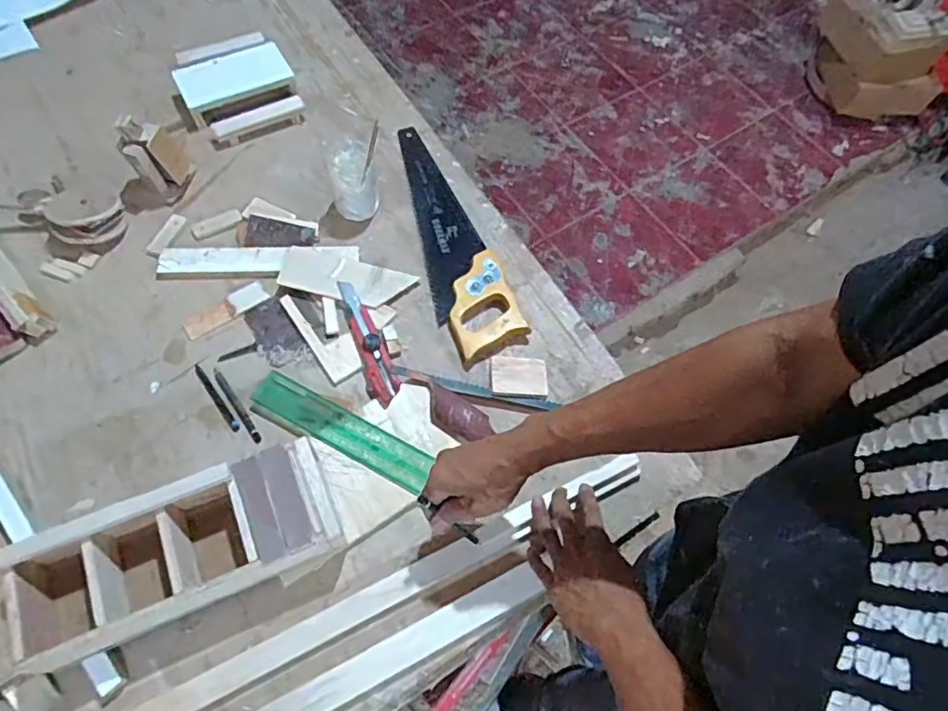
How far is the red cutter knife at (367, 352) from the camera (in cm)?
71.1
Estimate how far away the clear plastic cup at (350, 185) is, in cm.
79.0
